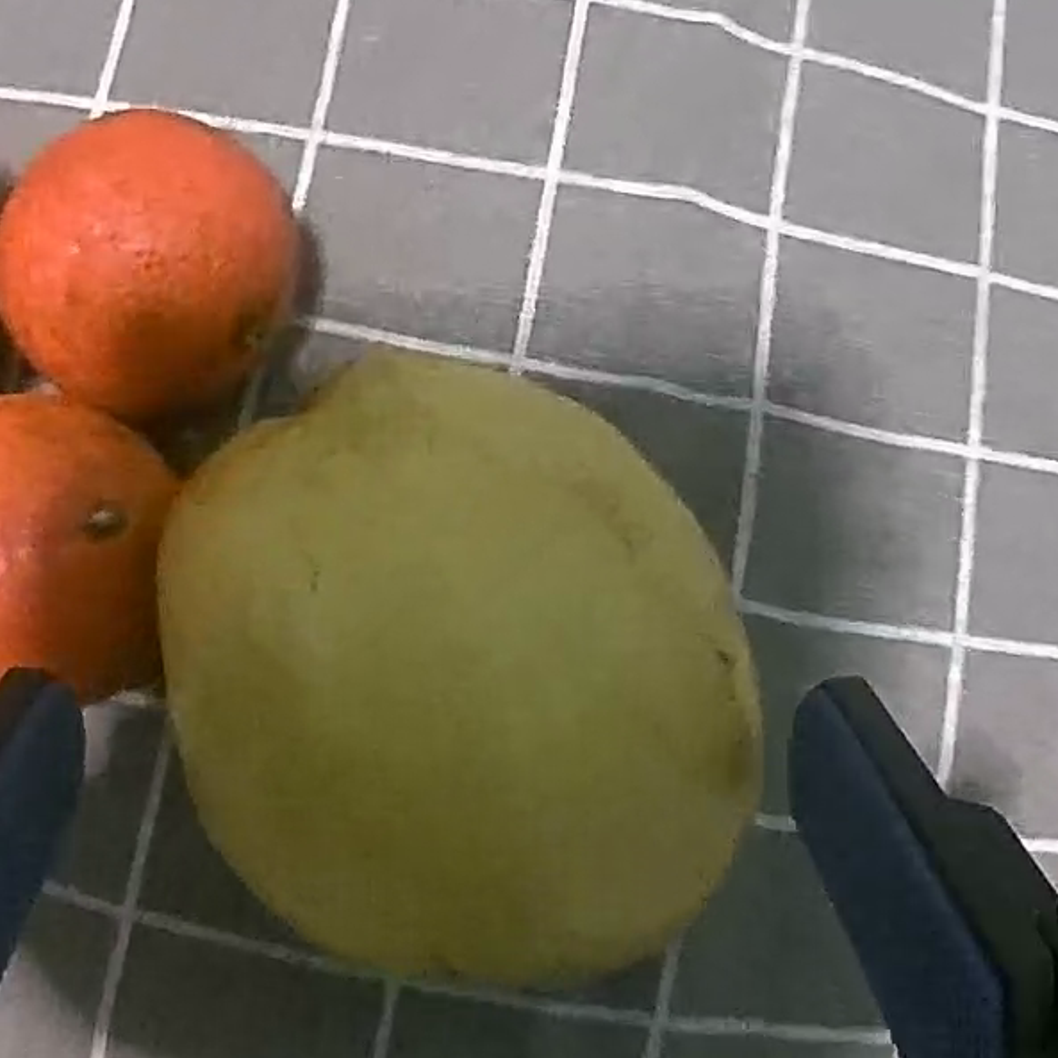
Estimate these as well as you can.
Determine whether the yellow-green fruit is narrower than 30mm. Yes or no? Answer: no
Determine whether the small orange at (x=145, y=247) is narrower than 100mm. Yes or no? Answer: yes
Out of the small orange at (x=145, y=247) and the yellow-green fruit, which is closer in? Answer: the yellow-green fruit
